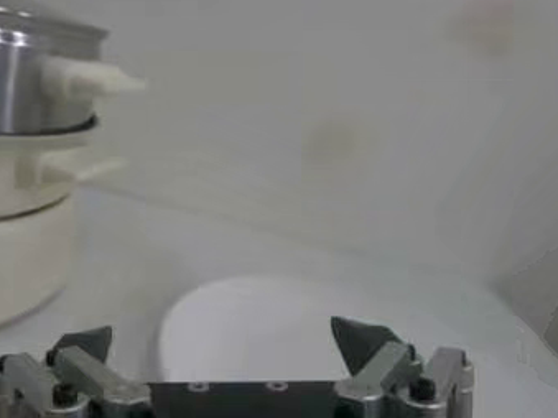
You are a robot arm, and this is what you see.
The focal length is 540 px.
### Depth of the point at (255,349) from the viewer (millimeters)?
439 mm.

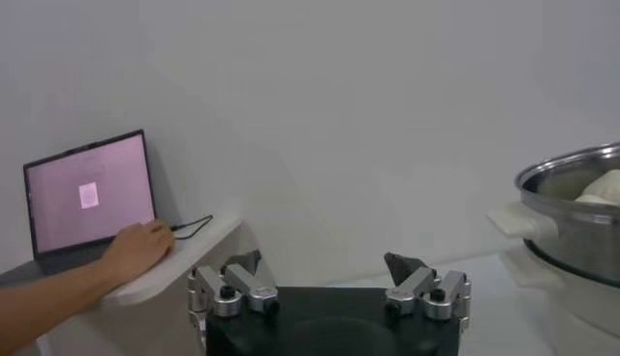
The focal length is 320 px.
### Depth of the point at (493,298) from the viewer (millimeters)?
528 mm.

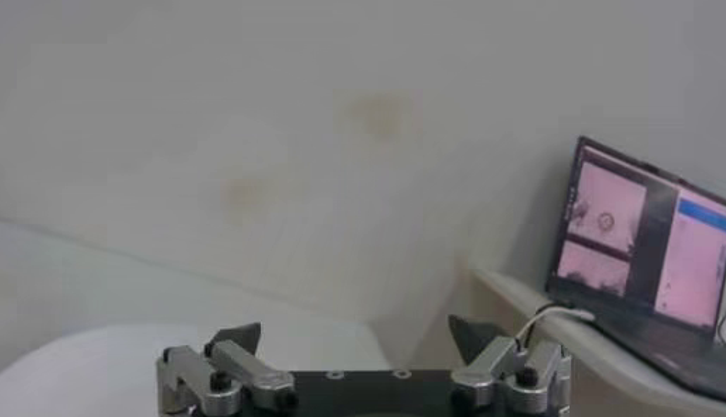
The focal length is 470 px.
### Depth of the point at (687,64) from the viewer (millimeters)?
836 mm.

